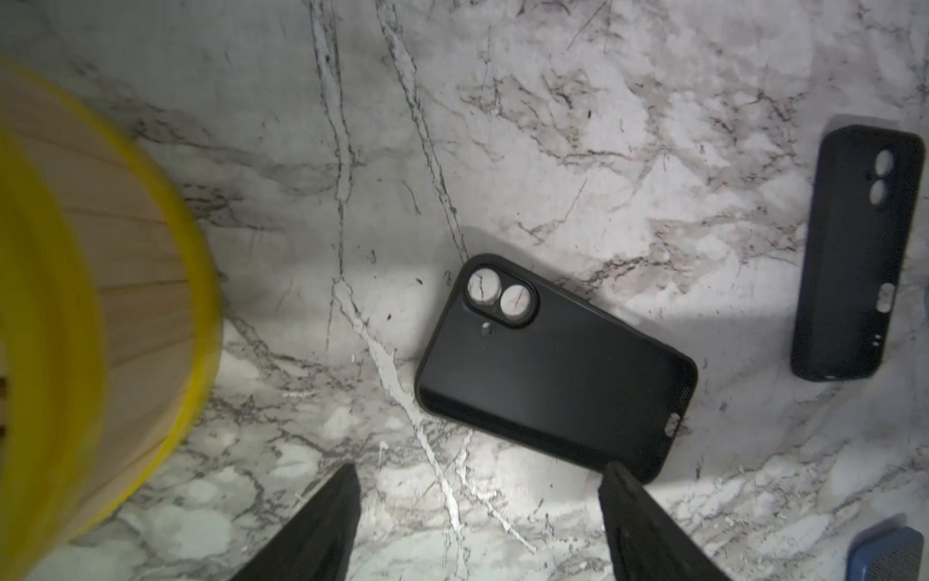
Could the gripper sweep through the whole left half of the photo and hit the yellow-rimmed spool?

Yes.

Hooking the yellow-rimmed spool and towing it rightward across the picture would take it which way, toward the centre or away from the centre?

Toward the centre.

